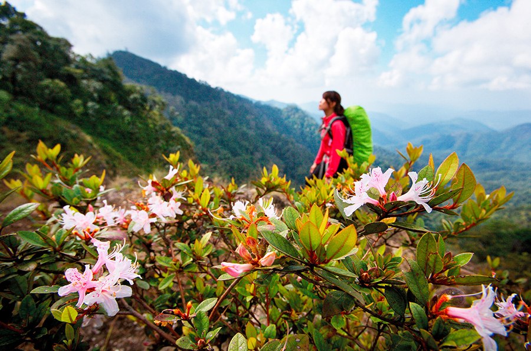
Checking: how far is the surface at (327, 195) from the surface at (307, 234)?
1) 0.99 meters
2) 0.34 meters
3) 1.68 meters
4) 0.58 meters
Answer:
4)
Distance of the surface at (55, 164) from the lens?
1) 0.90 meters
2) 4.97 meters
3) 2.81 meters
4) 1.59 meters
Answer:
4)
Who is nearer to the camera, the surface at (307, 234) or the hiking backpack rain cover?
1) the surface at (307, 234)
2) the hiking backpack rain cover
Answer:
1)
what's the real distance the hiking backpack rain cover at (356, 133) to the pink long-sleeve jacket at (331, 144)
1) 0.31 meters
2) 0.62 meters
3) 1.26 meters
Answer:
1)
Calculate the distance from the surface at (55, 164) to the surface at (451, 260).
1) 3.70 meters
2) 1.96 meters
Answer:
2)
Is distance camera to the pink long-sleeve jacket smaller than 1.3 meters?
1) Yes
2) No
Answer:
2)
